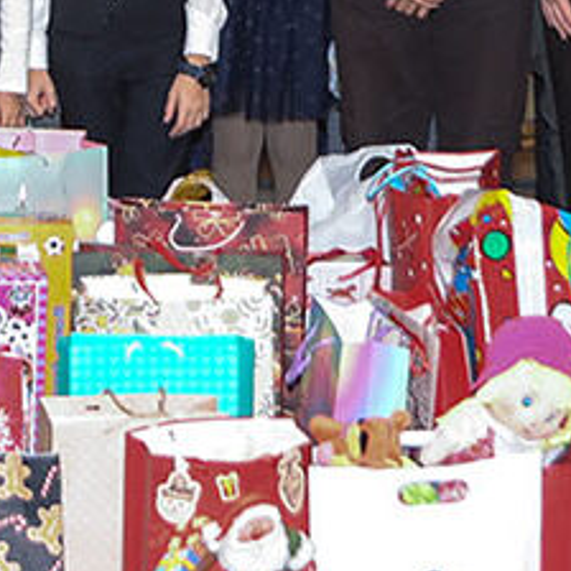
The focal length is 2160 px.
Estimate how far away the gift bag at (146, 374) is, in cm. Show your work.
Endpoints: (60, 373), (254, 375)
True size ≈ 21.4 cm
Size in the image = √((254 - 60)² + (375 - 373)²) = 194 px
Distance from the camera = focal length × true size / size in the image = 2160 × 21.4 / 194 = 238.3 cm
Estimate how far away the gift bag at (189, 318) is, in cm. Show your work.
Endpoints: (73, 329), (278, 339)
True size ≈ 23.4 cm
Size in the image = √((278 - 73)² + (339 - 329)²) = 205 px
Distance from the camera = focal length × true size / size in the image = 2160 × 23.4 / 205 = 246.6 cm
